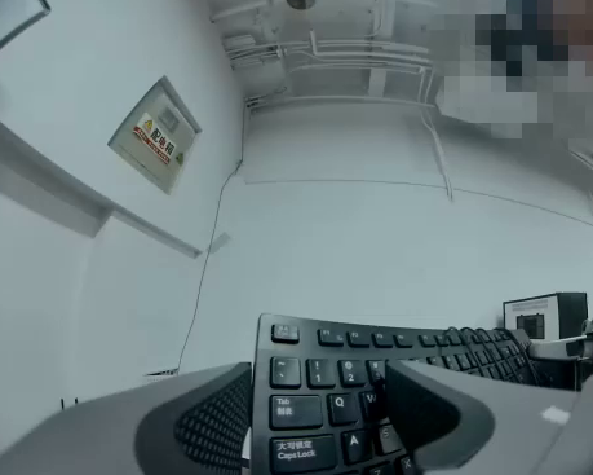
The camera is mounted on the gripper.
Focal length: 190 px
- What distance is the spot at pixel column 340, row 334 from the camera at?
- 95 mm
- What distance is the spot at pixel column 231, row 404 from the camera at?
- 58 mm
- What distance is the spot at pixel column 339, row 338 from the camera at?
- 93 mm
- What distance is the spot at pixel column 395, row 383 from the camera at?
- 61 mm
